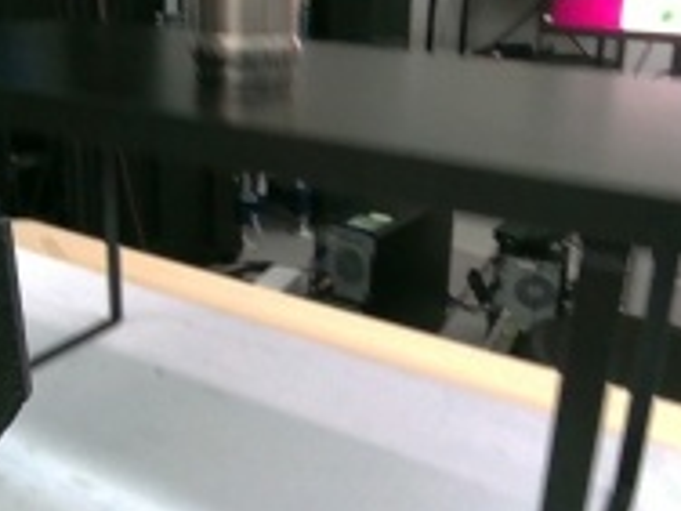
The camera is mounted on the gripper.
[request] Determine whether the spot at column 621, row 230 is located at a distance greater than 80 mm from the camera.
[reply] yes
[request] Where in the image can you see a black shelf?
[reply] column 436, row 128
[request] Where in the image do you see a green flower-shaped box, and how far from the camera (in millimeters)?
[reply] not in the image
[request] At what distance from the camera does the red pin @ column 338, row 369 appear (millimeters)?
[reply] can't see any red pin
